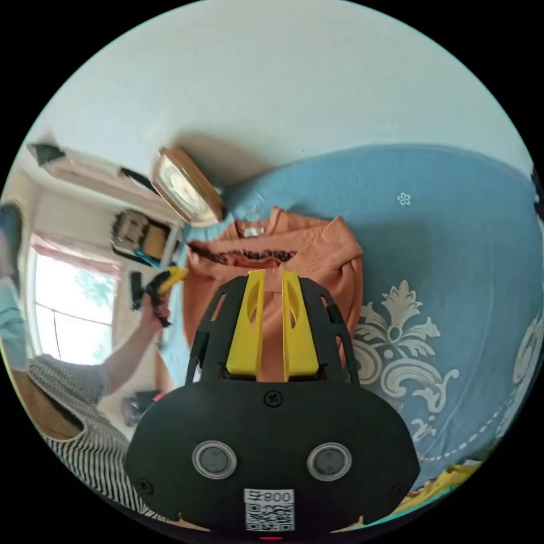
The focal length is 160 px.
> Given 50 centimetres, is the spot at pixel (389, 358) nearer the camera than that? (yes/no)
Yes
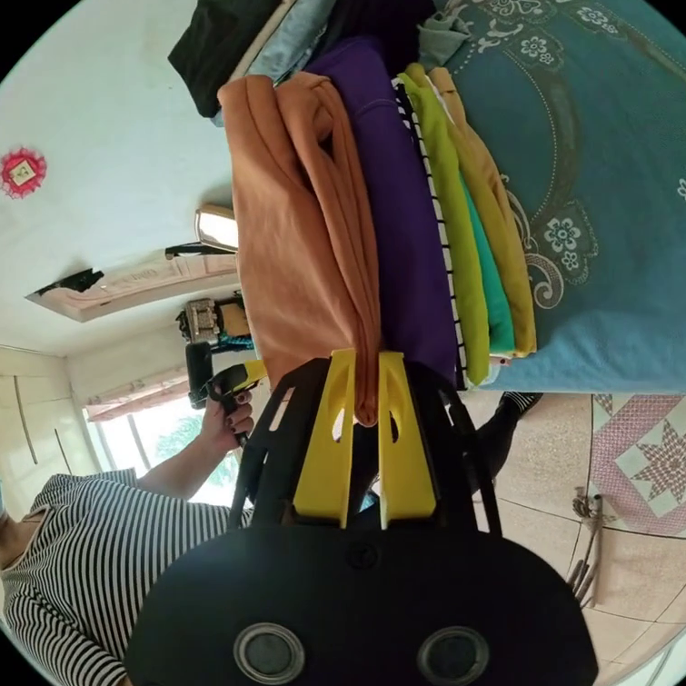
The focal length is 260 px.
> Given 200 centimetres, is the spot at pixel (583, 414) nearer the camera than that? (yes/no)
Yes
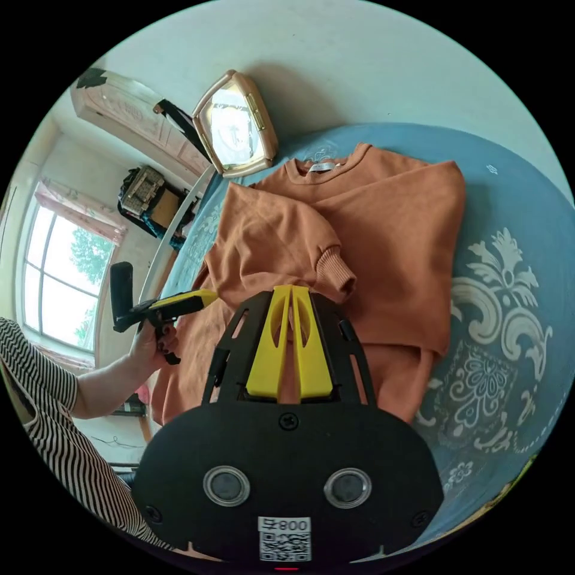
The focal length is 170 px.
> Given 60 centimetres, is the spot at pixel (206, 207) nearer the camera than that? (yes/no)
No
